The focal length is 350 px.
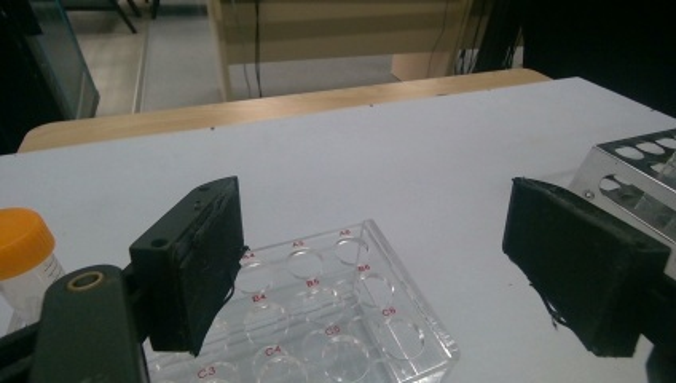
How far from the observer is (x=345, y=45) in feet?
5.213

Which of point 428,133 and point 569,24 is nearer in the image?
point 428,133

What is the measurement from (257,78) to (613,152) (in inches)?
61.39

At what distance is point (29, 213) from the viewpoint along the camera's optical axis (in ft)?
0.355

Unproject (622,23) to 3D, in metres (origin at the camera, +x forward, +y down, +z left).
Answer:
(1.016, -0.497, -0.842)

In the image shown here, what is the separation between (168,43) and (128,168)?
2907mm

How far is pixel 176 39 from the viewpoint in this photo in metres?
2.837

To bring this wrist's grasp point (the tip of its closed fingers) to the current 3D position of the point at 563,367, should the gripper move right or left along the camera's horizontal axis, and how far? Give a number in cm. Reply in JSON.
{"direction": "right", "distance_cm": 12.3}

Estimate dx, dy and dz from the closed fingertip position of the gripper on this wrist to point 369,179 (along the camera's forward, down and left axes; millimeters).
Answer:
(218, -19, -21)

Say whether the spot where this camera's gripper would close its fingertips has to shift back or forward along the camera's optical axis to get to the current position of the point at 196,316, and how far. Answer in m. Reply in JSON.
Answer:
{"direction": "back", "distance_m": 0.040}

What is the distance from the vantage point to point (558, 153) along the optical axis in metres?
0.390

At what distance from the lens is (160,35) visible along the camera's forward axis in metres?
2.891

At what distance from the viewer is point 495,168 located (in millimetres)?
360

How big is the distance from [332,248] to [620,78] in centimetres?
128.0

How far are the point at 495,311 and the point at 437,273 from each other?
4.4cm

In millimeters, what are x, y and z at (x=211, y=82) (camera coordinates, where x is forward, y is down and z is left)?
(2192, -693, 802)

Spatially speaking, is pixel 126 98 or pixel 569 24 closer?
pixel 569 24

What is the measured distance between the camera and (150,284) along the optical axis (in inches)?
2.66

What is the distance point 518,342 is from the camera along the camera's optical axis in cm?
21.2

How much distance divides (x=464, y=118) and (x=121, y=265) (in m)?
0.399

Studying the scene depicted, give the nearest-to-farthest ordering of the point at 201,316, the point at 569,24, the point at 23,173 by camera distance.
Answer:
the point at 201,316, the point at 23,173, the point at 569,24

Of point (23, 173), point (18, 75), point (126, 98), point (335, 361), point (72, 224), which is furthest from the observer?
point (126, 98)

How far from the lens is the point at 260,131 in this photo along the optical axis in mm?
389

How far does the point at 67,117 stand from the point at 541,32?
1.787 m

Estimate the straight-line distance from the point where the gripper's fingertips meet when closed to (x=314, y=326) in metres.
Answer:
0.057

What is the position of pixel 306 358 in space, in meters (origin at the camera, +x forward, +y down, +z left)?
(0.130, 0.063, 0.011)

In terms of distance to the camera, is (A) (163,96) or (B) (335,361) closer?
(B) (335,361)
